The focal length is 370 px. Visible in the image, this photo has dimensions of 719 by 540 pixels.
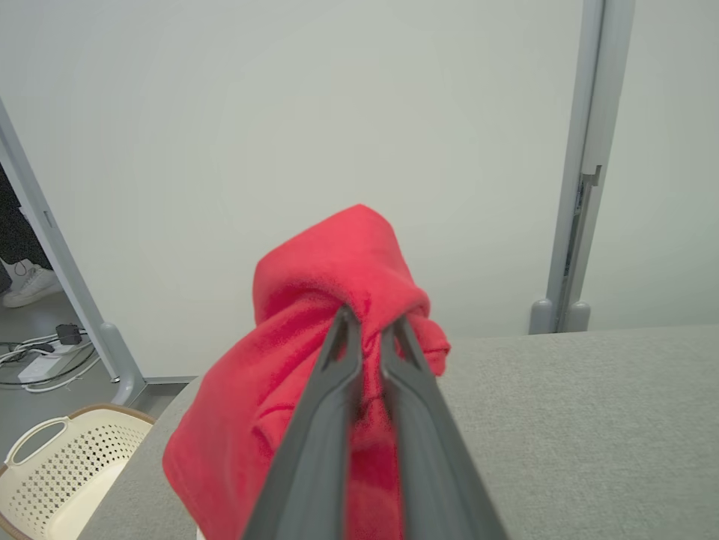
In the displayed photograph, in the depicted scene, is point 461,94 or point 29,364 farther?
point 29,364

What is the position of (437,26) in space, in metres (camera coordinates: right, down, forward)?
(0.114, -0.357, 0.541)

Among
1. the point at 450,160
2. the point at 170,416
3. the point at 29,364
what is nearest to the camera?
the point at 170,416

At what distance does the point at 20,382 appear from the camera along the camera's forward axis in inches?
42.48

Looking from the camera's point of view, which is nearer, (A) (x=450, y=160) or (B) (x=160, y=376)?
(A) (x=450, y=160)

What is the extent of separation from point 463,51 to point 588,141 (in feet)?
0.813

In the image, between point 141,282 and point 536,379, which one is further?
point 141,282

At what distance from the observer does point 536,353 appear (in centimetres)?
40.2

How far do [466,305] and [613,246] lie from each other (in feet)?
0.937

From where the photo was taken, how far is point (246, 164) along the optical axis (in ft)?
2.160

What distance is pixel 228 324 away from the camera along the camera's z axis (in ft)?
2.675

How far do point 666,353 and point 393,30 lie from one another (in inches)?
21.89

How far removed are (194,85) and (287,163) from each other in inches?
7.30

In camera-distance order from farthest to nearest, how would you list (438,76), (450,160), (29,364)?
(29,364), (450,160), (438,76)

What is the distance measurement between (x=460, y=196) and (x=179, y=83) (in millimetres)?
500

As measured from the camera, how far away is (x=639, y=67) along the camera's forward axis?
1.699 feet

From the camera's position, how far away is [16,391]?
106.3 centimetres

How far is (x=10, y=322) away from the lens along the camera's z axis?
58.02 inches

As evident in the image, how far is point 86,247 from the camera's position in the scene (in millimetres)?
761

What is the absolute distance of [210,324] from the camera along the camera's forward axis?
820 mm

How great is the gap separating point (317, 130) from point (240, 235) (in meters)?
0.248

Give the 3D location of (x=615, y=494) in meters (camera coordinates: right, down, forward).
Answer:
(0.181, 0.159, 0.237)

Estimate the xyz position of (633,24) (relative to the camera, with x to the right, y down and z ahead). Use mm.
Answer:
(390, -351, 497)
